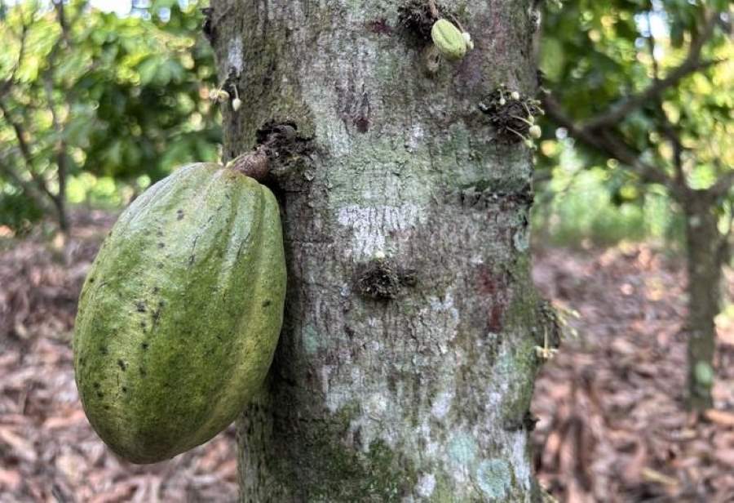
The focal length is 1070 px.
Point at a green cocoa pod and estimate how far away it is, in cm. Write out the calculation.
Pixel: (179, 313)
Opposite edges: (130, 460), (231, 171)
Apparent size = √((231 - 130)² + (460 - 171)²) = 306 px
Actual size ≈ 16.5 cm
Depth = focal length · actual size / apparent size = 1070 · 16.5 / 306 = 57.7 cm
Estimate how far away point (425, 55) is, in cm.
60.2
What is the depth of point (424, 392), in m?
0.598
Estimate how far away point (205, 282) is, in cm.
57.7
